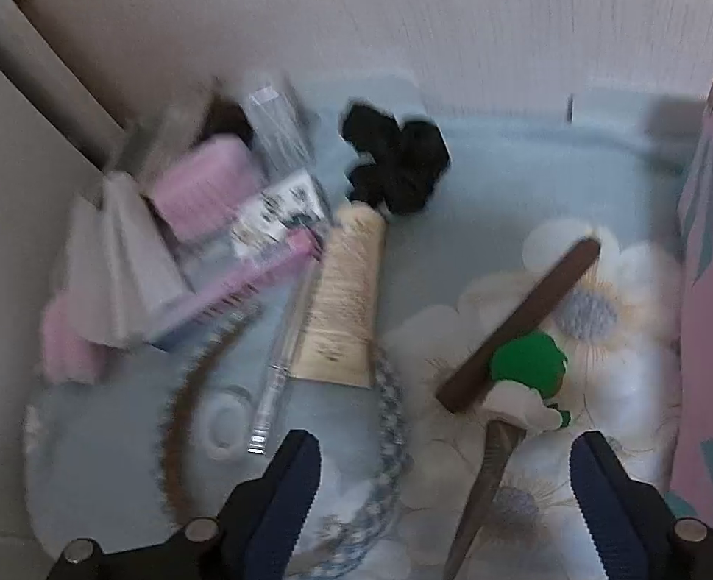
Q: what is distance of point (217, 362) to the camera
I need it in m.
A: 0.277 m
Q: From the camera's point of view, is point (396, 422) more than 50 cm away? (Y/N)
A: N
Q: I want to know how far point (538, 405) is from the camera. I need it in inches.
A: 7.0 in
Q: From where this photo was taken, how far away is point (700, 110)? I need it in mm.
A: 206 mm
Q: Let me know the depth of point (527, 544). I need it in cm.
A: 17.5 cm
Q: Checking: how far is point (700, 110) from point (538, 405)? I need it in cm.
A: 21.4 cm
